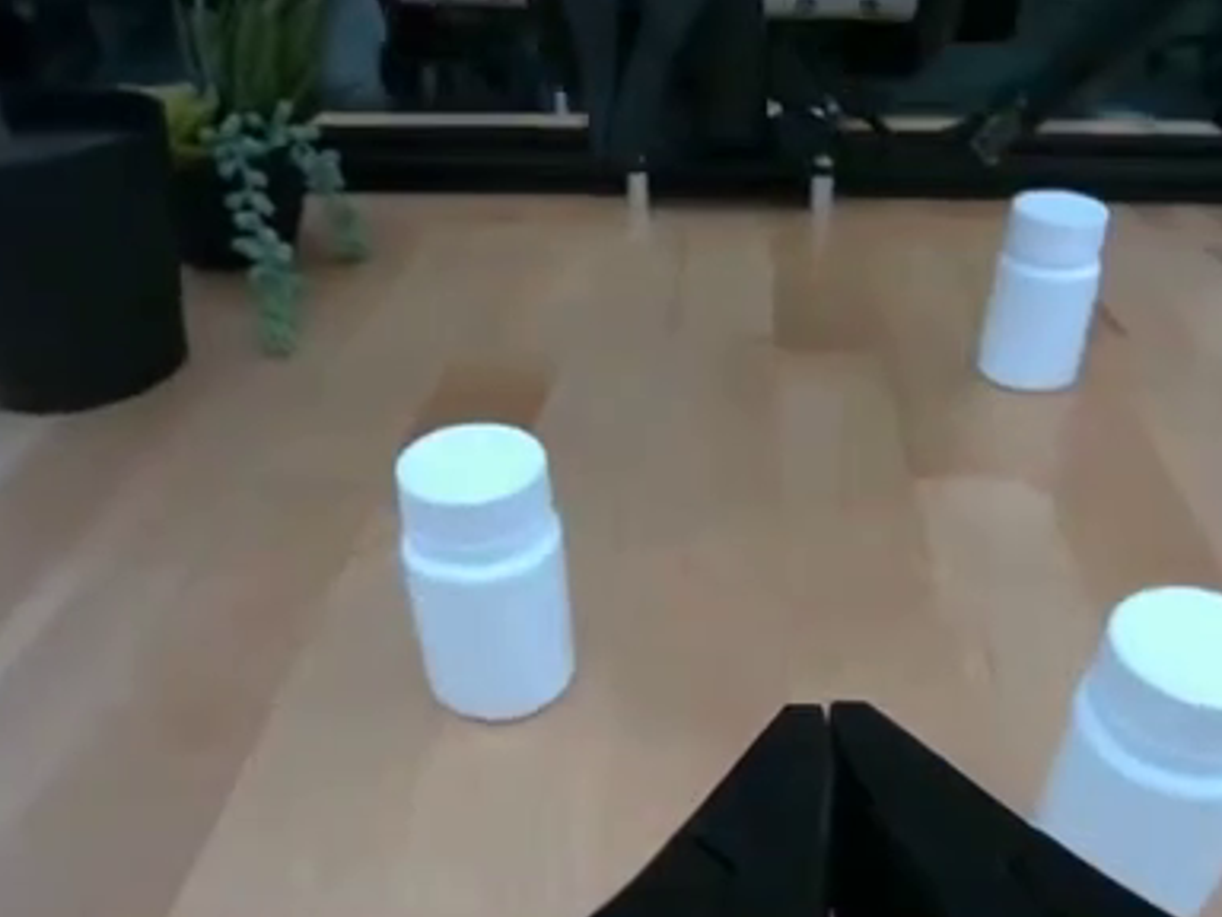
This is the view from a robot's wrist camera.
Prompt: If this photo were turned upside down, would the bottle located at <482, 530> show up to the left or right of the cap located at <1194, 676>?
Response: right

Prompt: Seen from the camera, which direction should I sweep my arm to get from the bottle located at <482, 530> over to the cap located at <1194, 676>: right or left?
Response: right

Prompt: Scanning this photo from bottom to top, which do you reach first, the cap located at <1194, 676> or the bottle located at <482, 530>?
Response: the cap

